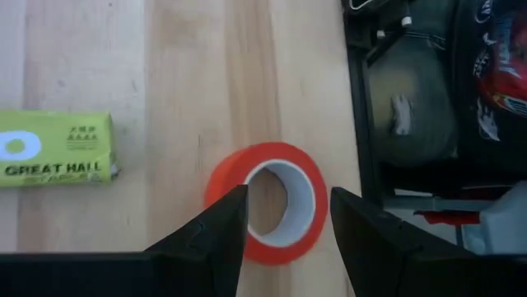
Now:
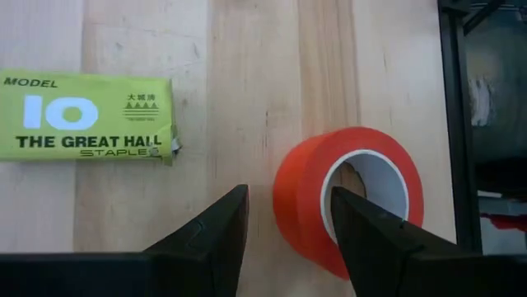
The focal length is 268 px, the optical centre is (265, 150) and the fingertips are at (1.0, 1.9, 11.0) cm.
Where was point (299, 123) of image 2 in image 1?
[228, 143]
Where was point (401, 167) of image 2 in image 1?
[307, 177]
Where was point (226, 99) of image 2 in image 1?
[163, 126]
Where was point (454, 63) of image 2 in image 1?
[361, 90]
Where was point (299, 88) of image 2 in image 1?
[227, 114]
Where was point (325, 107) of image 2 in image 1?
[250, 129]
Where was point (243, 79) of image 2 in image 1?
[178, 108]
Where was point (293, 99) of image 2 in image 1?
[223, 124]
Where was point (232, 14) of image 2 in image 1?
[167, 51]
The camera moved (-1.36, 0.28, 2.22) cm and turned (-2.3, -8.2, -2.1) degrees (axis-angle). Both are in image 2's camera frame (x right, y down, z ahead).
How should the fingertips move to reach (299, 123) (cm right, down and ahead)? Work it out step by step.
Same point in image 1: (228, 143)
Lens distortion: small
Without the rotation = (228, 143) rotated by (2.3, 8.2, 2.1) degrees = (267, 132)
Parallax in x = 267 − 299 = -32 px
Pixels from centre = 267 − 265 = 2 px
Depth = (focal length × move right − pixels from centre × move ahead) ÷ parallax = (268 × (-1.36) − 2 × 2.22) ÷ (-32) = (-364.48 − 4.44) ÷ (-32) = -368.92 ÷ (-32) = 11.5 cm
Right of the camera = (x − centre x) × depth ÷ focal length = (299 − 265) × 11.5 ÷ 268 = 1.5 cm
Down from the camera = (y − centre y) × depth ÷ focal length = (123 − 150) × 11.5 ÷ 268 = -1.2 cm
From the fingertips = (right, down, depth) − fingertips = (1.5, -1.2, 11.5) − (1.0, 1.9, 11.0) = (0.5, -3.1, 0.5) cm
Between the fingers? no
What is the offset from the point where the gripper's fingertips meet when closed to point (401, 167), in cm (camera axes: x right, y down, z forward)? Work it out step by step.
Same point in image 1: (307, 177)
Lens distortion: small
Without the rotation = (307, 177) rotated by (2.3, 8.2, 2.1) degrees = (346, 169)
Parallax in x = 346 − 401 = -55 px
Pixels from centre = 346 − 265 = 81 px
Depth = (focal length × move right − pixels from centre × move ahead) ÷ parallax = (268 × (-1.36) − 81 × 2.22) ÷ (-55) = (-364.48 − 179.82) ÷ (-55) = -544.3 ÷ (-55) = 9.9 cm
Right of the camera = (x − centre x) × depth ÷ focal length = (401 − 265) × 9.9 ÷ 268 = 5.0 cm
Down from the camera = (y − centre y) × depth ÷ focal length = (167 − 150) × 9.9 ÷ 268 = 0.6 cm
From the fingertips = (right, down, depth) − fingertips = (5.0, 0.6, 9.9) − (1.0, 1.9, 11.0) = (4.0, -1.3, -1.1) cm
Between the fingers? maybe
